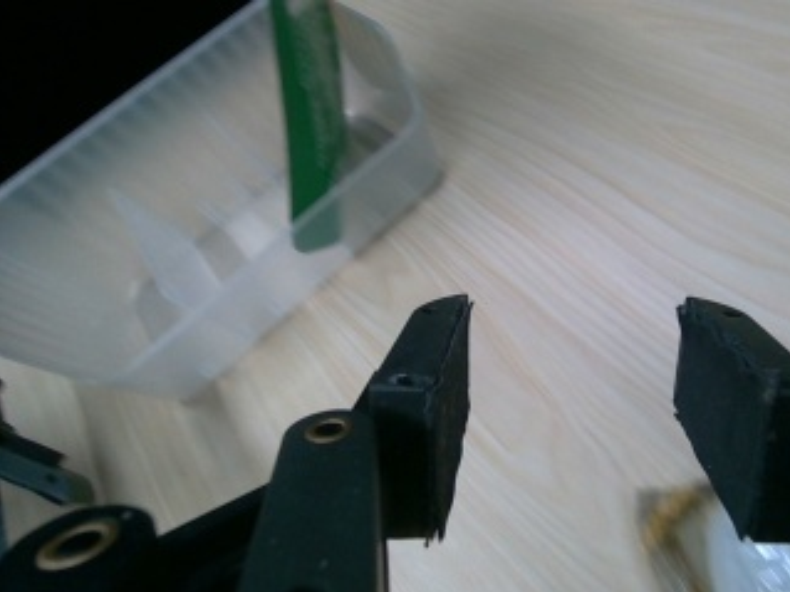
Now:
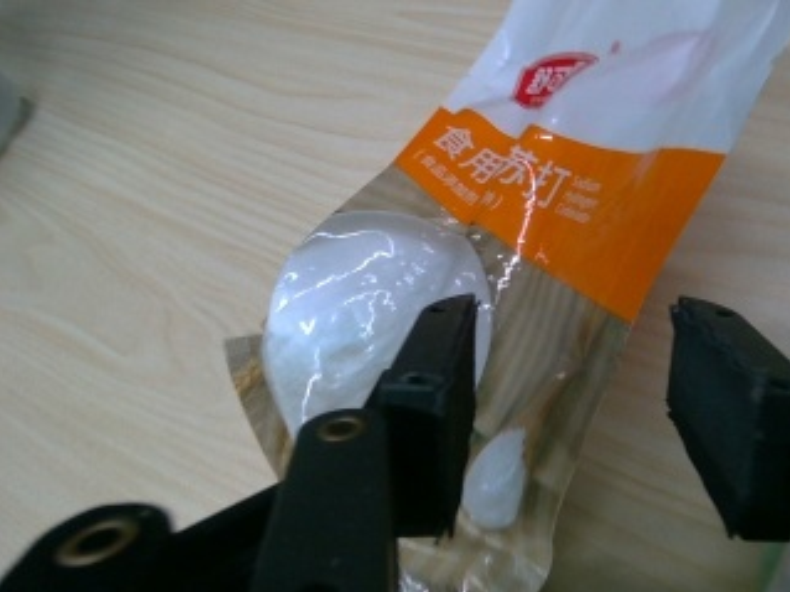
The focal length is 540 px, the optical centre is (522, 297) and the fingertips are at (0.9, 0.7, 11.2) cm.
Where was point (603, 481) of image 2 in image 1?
out of view
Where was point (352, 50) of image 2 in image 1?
[777, 220]
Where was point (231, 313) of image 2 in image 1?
[625, 453]
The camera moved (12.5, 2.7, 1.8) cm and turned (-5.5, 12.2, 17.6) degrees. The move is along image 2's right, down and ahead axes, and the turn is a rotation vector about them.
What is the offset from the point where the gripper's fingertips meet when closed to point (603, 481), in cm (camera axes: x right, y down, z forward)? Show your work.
In image 1: out of view, so can't triangulate
Depth ~ 15.8 cm
Right of the camera = (x - centre x) * depth / focal length = (603 - 522) * 15.8 / 540 = 2.4 cm
Down from the camera = (y - centre y) * depth / focal length = (481 - 297) * 15.8 / 540 = 5.4 cm
Offset = (right, down, depth) - fingertips = (2.4, 5.4, 15.8) - (0.9, 0.7, 11.2) = (1.5, 4.7, 4.6) cm
Between the fingers? no
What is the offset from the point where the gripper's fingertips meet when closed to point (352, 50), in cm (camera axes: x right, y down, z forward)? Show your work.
In image 1: (777, 220)
Lens distortion: small
Corrected for the turn = (777, 220) rotated by (5.5, -12.2, -17.6) degrees = (613, 120)
Parallax in x = 613 - 352 = 261 px
Pixels from centre = 613 - 522 = 91 px
Depth = (focal length * move right - pixels from centre * move ahead) / parallax = (540 * 12.5 - 91 * 1.8) / 261 = (6750 - 163.8) / 261 = 6586.2 / 261 = 25.2 cm
Right of the camera = (x - centre x) * depth / focal length = (352 - 522) * 25.2 / 540 = -7.9 cm
Down from the camera = (y - centre y) * depth / focal length = (50 - 297) * 25.2 / 540 = -11.5 cm
Offset = (right, down, depth) - fingertips = (-7.9, -11.5, 25.2) - (0.9, 0.7, 11.2) = (-8.8, -12.2, 14.0) cm
Between the fingers? no
